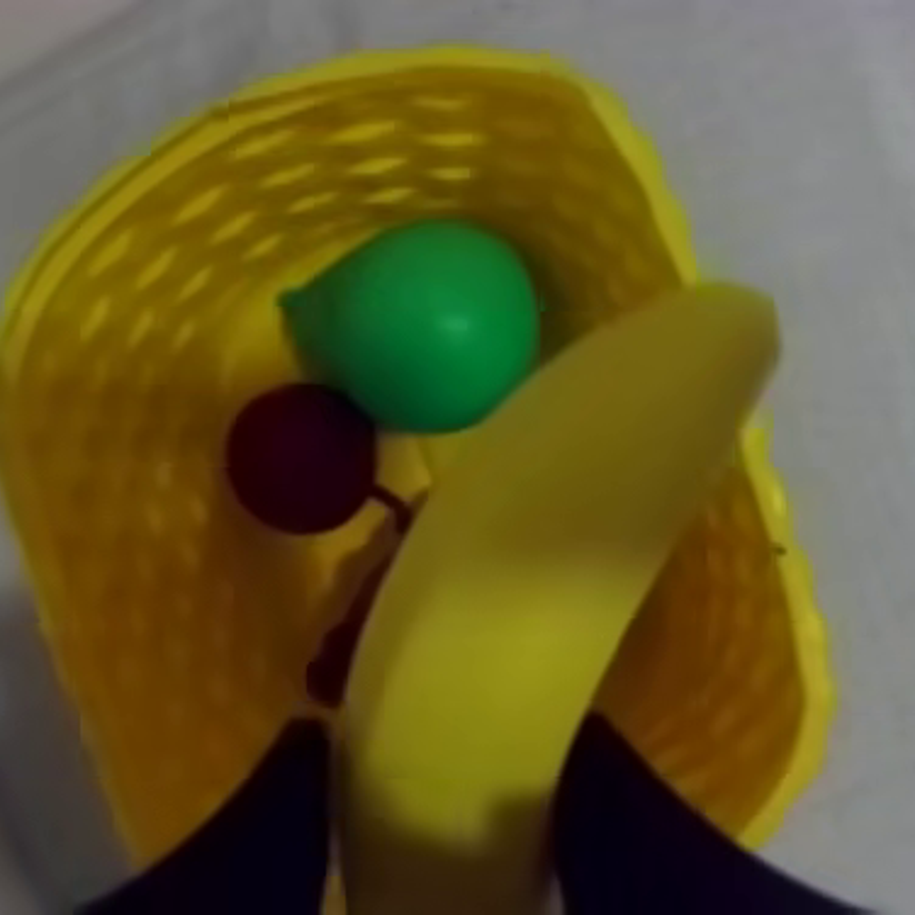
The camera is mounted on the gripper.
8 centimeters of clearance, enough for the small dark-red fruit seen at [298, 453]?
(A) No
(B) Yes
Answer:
(B)
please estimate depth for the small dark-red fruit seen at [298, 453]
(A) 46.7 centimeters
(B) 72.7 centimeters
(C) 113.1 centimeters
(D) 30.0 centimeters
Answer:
(D)
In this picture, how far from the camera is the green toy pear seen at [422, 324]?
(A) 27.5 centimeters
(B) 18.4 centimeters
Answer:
(A)
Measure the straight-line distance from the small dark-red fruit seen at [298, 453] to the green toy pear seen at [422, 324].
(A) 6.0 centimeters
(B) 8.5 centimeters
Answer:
(A)
